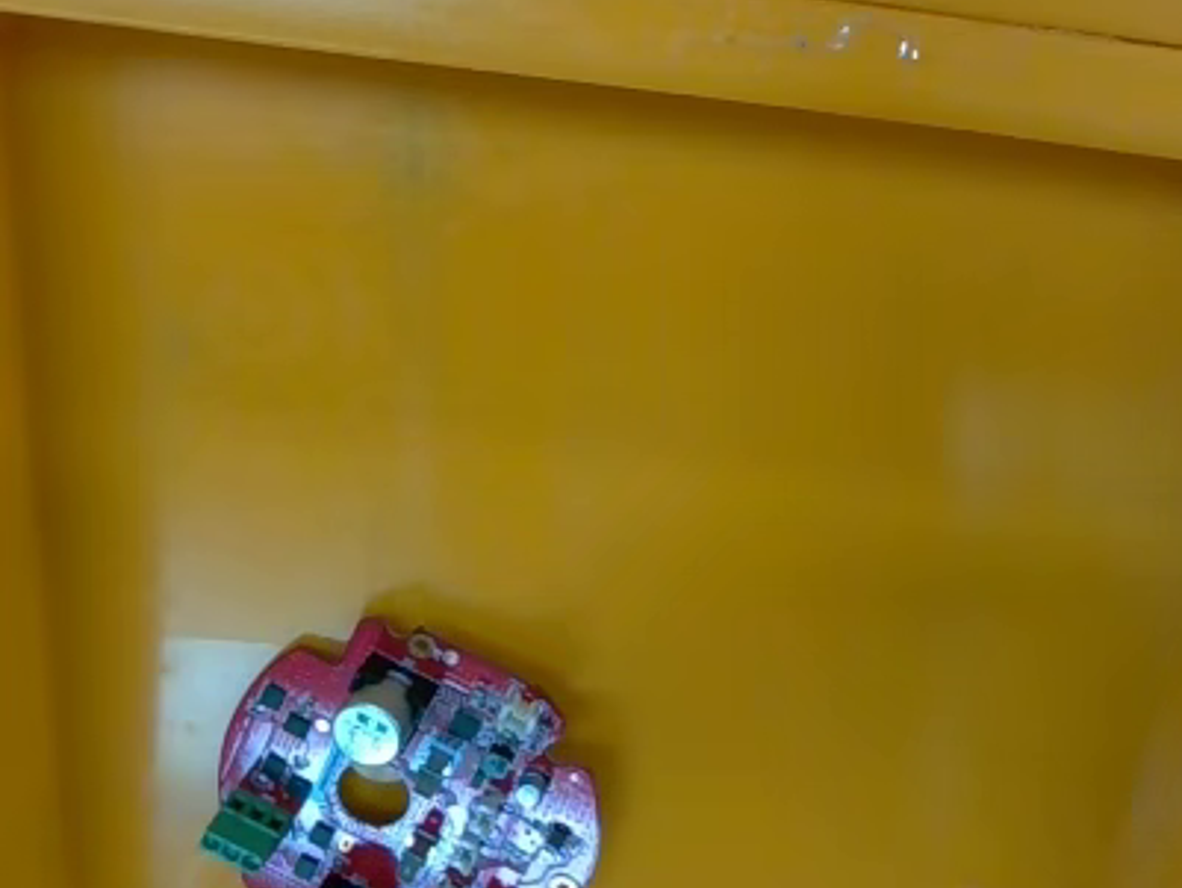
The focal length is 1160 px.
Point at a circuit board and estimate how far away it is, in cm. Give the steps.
Pixel: (405, 827)
Opposite edges: (231, 721), (592, 873)
Apparent span = sqrt((592 - 231)^2 + (873 - 721)^2) = 392 px
Actual span ≈ 9.1 cm
Depth = focal length * actual span / apparent span = 1160 * 9.1 / 392 = 26.9 cm
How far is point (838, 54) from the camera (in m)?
0.158
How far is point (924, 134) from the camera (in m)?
0.227
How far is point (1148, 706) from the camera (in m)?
0.279
